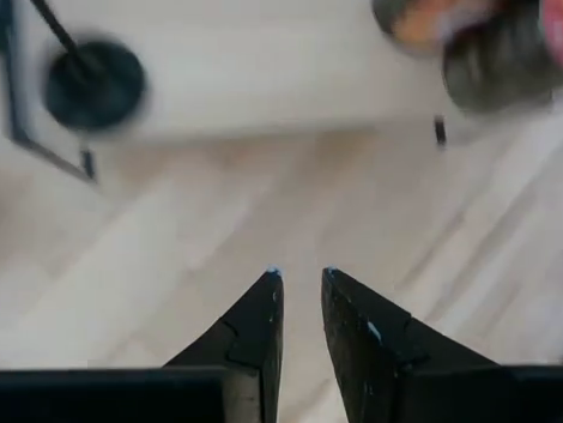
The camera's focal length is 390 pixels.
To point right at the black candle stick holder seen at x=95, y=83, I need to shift 12.0 cm to the left and 5.0 cm up.
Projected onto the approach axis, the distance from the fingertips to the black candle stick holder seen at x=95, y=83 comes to 17.0 cm.
